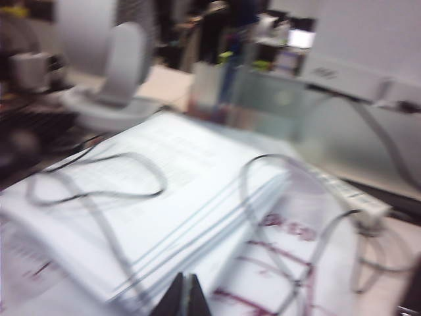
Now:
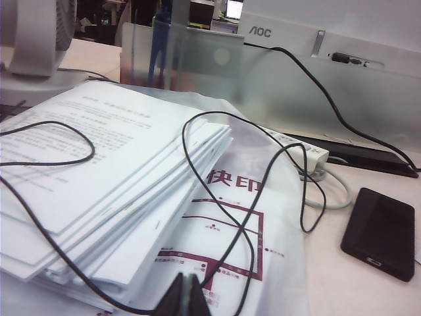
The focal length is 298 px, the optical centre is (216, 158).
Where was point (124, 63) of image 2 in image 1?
[192, 96]
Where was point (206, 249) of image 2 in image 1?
[256, 295]
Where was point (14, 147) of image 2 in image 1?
[99, 176]
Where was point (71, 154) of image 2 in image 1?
[146, 187]
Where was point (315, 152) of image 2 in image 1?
[374, 206]
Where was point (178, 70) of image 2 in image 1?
[241, 107]
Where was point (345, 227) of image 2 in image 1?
[400, 292]
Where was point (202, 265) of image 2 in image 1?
[251, 310]
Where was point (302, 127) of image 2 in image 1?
[361, 174]
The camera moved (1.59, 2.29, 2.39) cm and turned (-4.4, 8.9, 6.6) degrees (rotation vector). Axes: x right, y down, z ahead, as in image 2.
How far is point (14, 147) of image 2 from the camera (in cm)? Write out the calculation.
Match in image 1: (99, 176)
Lens distortion: small
With the camera's turn undone = (99, 176) rotated by (4.4, -8.9, -6.6) degrees = (44, 171)
Shift in x = 44 − 14 = 30 px
Pixels from centre = 44 − 216 = -172 px
Depth = (focal length × move right − pixels from centre × move ahead) ÷ shift = (298 × 1.59 − (-172) × 2.39) ÷ 30 = (473.82 − (-411.08)) ÷ 30 = 884.9 ÷ 30 = 29.5 cm
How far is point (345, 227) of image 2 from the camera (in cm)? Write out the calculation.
Match in image 1: (400, 292)
Lens distortion: small
With the camera's turn undone = (400, 292) rotated by (4.4, -8.9, -6.6) degrees = (348, 239)
Shift in y = 239 − 227 = 12 px
Pixels from centre = 239 − 158 = 81 px
Depth = (focal length × move down − pixels from centre × move ahead) ÷ shift = (298 × 2.29 − 81 × 2.39) ÷ 12 = (682.42 − 193.59) ÷ 12 = 488.83 ÷ 12 = 40.7 cm
